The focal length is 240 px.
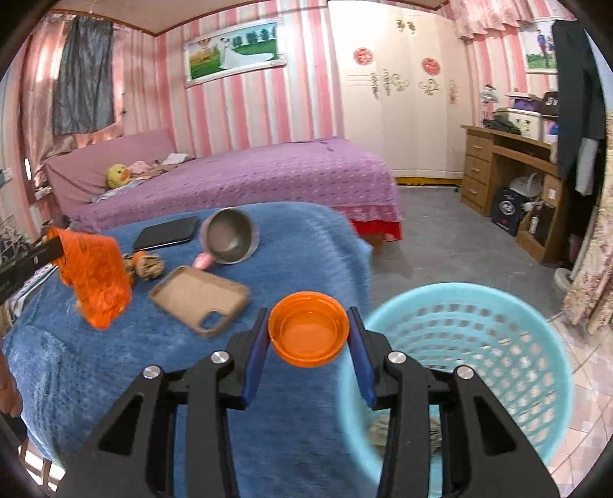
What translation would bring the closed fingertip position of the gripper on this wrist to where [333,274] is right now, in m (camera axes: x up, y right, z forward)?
(0.006, 0.034, 0.185)

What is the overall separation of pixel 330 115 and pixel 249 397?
10.000ft

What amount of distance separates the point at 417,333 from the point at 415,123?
248.7 cm

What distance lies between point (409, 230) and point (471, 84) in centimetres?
217.8

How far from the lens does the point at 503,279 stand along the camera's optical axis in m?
0.923

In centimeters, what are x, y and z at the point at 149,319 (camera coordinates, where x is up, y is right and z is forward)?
(-8.6, -19.9, 24.0)

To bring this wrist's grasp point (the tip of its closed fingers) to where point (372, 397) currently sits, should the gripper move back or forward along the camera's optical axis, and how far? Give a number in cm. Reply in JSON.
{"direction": "back", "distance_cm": 6.6}

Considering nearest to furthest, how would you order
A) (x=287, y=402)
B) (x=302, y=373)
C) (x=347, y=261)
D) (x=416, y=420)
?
(x=416, y=420), (x=287, y=402), (x=302, y=373), (x=347, y=261)

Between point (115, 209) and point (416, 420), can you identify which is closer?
point (416, 420)

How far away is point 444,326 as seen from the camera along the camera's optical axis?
0.859ft

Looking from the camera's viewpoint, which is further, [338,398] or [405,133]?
[405,133]

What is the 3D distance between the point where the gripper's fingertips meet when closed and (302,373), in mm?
79

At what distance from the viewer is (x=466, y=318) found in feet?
0.808

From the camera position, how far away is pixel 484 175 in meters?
1.468

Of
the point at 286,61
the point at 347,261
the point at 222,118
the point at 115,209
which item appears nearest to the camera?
the point at 347,261

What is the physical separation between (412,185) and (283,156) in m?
1.664

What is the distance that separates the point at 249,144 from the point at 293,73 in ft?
3.558

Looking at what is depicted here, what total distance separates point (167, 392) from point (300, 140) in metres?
3.030

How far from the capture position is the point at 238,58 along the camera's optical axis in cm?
211.5

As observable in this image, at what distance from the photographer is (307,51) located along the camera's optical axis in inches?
83.12

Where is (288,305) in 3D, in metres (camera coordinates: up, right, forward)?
(-0.027, -0.010, 0.117)

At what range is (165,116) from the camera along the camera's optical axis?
2.436 metres

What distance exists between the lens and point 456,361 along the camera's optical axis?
0.272 meters

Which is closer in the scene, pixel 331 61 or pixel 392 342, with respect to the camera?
pixel 392 342

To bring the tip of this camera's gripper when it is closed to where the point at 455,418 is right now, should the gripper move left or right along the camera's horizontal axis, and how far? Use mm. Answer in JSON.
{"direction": "right", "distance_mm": 45}

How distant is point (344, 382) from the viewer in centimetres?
16.3

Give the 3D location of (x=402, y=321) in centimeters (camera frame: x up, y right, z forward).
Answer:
(-8.0, 10.8, 24.5)
